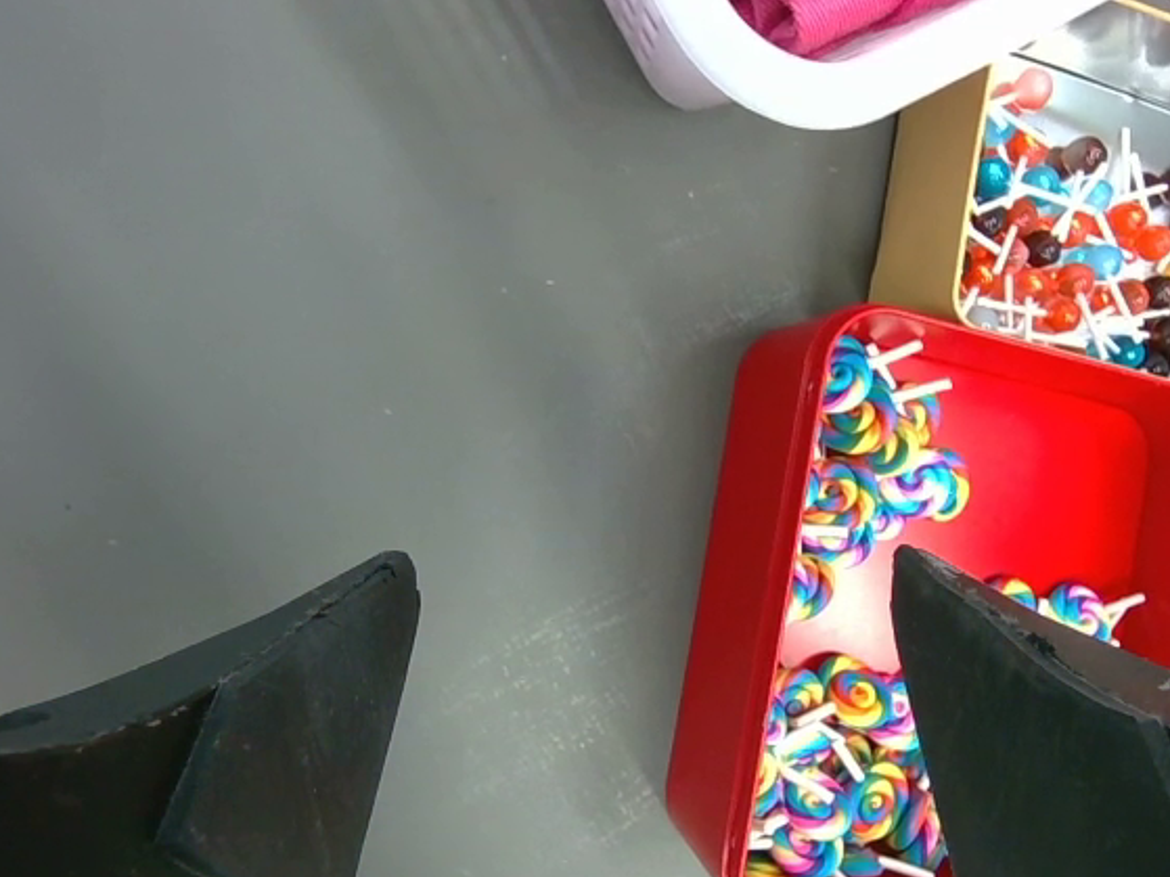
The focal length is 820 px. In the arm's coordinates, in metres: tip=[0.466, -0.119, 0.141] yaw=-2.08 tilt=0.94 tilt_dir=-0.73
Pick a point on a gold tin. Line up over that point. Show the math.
Gold tin: pixel (917, 193)
Spot straight below the gripper: (553, 538)
Error right in the picture ≈ 0.118 m
Error up in the picture ≈ 0.113 m
Picture right, in the arm's axes = (cos(yaw), sin(yaw)) = (cos(-2.08), sin(-2.08)) = (-0.487, -0.873)
Picture up, in the arm's axes = (-sin(yaw), cos(yaw)) = (0.873, -0.487)
Move = error right * picture right + error up * picture up = 0.118 * (-0.487, -0.873) + 0.113 * (0.873, -0.487) = (0.041, -0.158) m
Goal = tip + move = (0.466, -0.119) + (0.041, -0.158) = (0.507, -0.277) m
Distance to move = sqrt(0.041^2 + (-0.158)^2) = 0.163 m
Lined up to begin with (within 0.02 m)? 0.163 >= 0.02, so no
